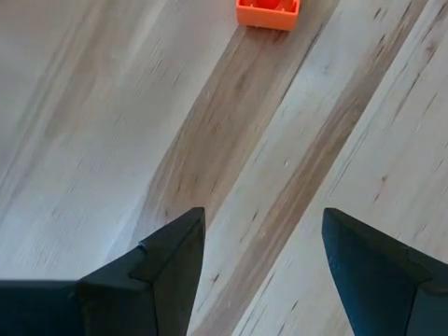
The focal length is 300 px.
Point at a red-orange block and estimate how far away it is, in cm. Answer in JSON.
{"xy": [273, 14], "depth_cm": 15.7}
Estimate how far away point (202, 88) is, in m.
0.178
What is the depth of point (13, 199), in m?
0.182
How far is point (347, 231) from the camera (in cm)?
8.7
